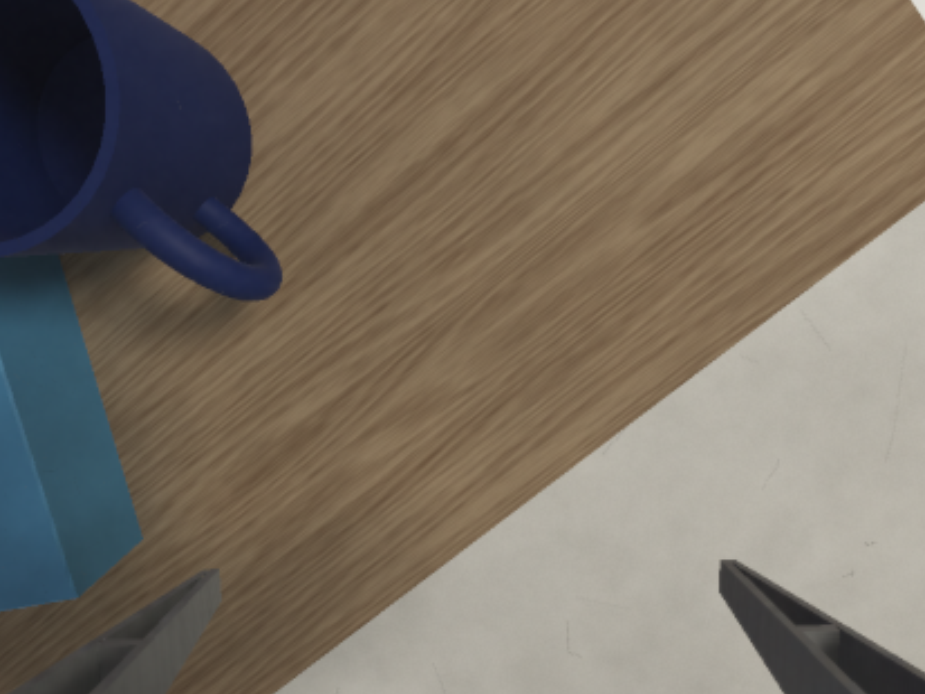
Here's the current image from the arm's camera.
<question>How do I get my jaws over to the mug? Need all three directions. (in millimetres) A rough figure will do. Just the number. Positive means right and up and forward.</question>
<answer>(-142, +106, +110)</answer>
